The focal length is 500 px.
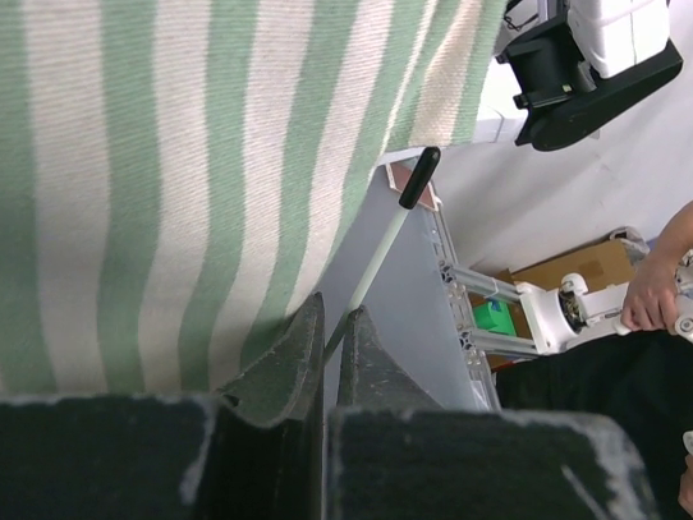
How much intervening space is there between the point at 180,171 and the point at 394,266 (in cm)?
67.2

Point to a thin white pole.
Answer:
(389, 242)

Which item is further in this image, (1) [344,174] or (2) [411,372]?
(2) [411,372]

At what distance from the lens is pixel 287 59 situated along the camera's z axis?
0.09m

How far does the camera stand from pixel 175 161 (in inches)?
3.47

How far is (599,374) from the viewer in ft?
3.02

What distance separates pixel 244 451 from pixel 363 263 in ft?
2.13

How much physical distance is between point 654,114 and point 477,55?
1.33 metres

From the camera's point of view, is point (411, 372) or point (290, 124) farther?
point (411, 372)

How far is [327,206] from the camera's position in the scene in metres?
0.12

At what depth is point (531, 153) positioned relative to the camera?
123.5 centimetres

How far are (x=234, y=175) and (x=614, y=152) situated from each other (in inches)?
57.29

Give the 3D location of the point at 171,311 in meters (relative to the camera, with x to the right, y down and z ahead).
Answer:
(-0.038, 0.011, 0.110)

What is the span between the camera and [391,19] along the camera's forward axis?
0.09 m

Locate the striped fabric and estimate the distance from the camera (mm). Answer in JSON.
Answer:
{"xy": [147, 161], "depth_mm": 85}

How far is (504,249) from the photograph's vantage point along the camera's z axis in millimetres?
1773

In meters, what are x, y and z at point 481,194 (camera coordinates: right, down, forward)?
(0.373, -0.181, 1.372)

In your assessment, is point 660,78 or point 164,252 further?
point 660,78

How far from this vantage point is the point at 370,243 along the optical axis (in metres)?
0.73
